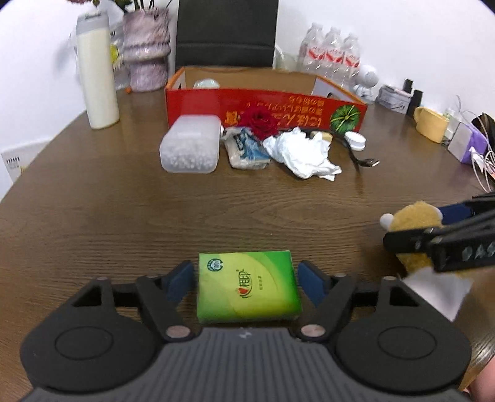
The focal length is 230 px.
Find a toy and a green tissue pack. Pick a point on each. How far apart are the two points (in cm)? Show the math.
Toy: at (415, 215), depth ≈ 15.8 cm
Green tissue pack: at (241, 286), depth ≈ 13.1 cm
Gap across the image ≈ 15.1 cm
Depth gap = 15.8 − 13.1 = 2.7 cm
Distance = √(gap across the image² + depth gap²) = √(15.1² + 2.7²) = 15.3 cm
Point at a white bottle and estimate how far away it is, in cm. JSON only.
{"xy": [104, 90], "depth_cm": 30.7}
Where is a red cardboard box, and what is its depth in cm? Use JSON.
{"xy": [299, 99], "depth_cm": 31.3}
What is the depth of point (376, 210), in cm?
23.5
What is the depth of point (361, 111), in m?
0.336
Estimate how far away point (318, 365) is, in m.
0.045
